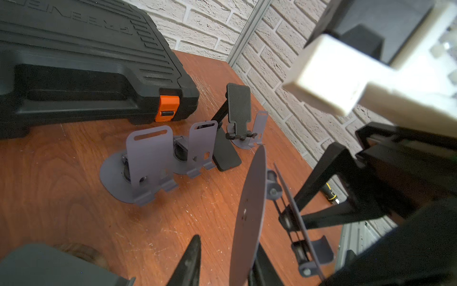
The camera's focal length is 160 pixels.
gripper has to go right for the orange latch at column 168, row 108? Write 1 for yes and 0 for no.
0
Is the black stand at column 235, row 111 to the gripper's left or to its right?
Right
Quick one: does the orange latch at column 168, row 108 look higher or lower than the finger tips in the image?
Higher
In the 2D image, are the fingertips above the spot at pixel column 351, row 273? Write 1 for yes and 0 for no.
1
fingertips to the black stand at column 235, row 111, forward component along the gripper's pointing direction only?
Roughly 23.2 cm
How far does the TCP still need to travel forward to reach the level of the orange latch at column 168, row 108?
Roughly 21.9 cm
